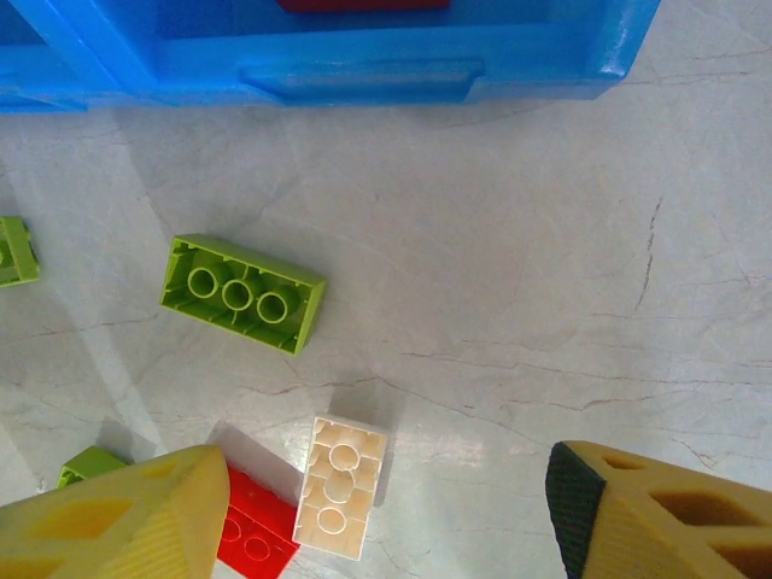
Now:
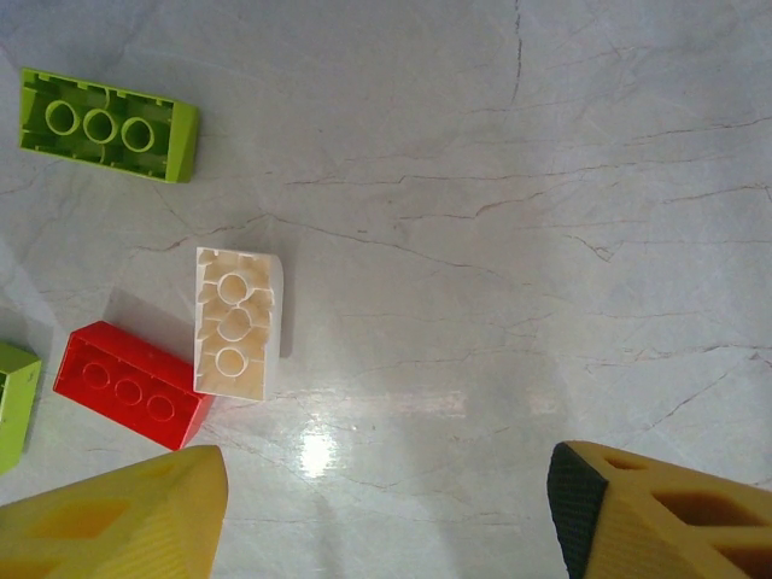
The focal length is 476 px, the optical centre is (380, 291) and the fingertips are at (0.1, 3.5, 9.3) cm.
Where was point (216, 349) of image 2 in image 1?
[318, 505]
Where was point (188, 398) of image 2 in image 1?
[285, 545]
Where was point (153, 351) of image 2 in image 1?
[253, 488]
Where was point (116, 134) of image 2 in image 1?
[251, 304]
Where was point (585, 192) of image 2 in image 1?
[696, 402]
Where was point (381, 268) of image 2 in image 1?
[483, 442]
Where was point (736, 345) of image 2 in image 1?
out of view
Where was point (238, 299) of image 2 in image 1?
[347, 466]
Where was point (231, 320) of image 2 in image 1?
[335, 476]
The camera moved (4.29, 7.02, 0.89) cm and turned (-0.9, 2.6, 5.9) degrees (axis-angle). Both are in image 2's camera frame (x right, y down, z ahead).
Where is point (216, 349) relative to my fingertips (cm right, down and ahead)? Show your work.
In image 1: (318, 505)
Lens distortion: small
Without the rotation = (318, 505) rotated by (0.9, -2.6, -5.9) degrees = (318, 504)
Parallax in y = 504 - 349 = 155 px
Pixels from centre = 504 - 291 = 213 px
Depth = (focal length * move down - pixels from centre * move ahead) / parallax = (476 * 7.02 - 213 * 0.89) / 155 = (3341.52 - 189.57) / 155 = 3151.95 / 155 = 20.3 cm
Right of the camera = (x - centre x) * depth / focal length = (216 - 380) * 20.3 / 476 = -7.0 cm
Down from the camera = (y - centre y) * depth / focal length = (349 - 291) * 20.3 / 476 = 2.5 cm
Offset = (right, down, depth) - fingertips = (-7.0, 2.5, 20.3) - (0.1, 3.5, 9.3) = (-7.1, -1.0, 11.0) cm
Between the fingers? no
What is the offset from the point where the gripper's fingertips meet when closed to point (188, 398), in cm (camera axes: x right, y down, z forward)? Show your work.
In image 1: (285, 545)
Lens distortion: small
Without the rotation = (285, 545) rotated by (0.9, -2.6, -5.9) degrees = (290, 547)
Parallax in y = 547 - 398 = 149 px
Pixels from centre = 547 - 291 = 256 px
Depth = (focal length * move down - pixels from centre * move ahead) / parallax = (476 * 7.02 - 256 * 0.89) / 149 = (3341.52 - 227.84) / 149 = 3113.68 / 149 = 20.9 cm
Right of the camera = (x - centre x) * depth / focal length = (188 - 380) * 20.9 / 476 = -8.4 cm
Down from the camera = (y - centre y) * depth / focal length = (398 - 291) * 20.9 / 476 = 4.7 cm
Offset = (right, down, depth) - fingertips = (-8.4, 4.7, 20.9) - (0.1, 3.5, 9.3) = (-8.5, 1.2, 11.6) cm
Between the fingers? no
